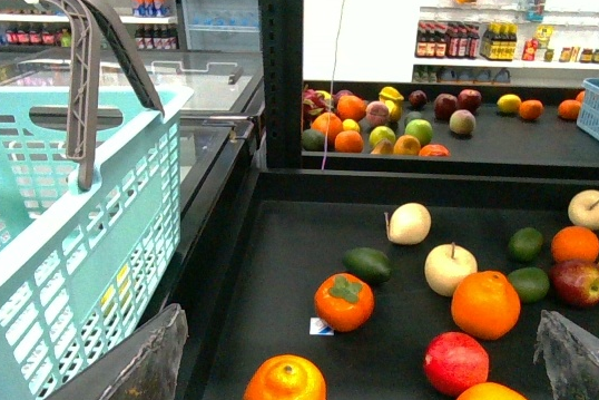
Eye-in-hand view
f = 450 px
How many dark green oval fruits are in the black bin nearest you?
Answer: There are three dark green oval fruits.
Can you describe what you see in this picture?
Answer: I see a grocery store display with assorted fruit spread over black bins, a plastic shopping basket on the left, and shelves of bottles in the background.
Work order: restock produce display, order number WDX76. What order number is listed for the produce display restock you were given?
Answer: WDX76
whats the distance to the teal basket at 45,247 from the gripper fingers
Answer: 21.0 cm
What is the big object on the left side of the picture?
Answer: A plastic shopping basket
